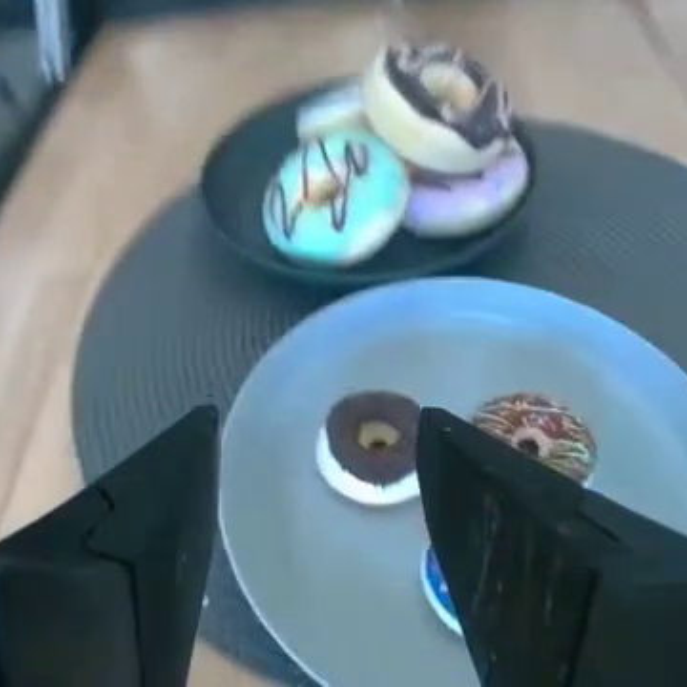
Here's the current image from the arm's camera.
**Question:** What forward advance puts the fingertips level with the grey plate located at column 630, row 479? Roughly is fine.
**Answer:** Around 4 in

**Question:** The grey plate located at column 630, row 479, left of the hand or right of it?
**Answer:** Right

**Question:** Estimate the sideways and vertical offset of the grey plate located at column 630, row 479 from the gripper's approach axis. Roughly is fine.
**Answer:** 5 in to the right, 3 in down

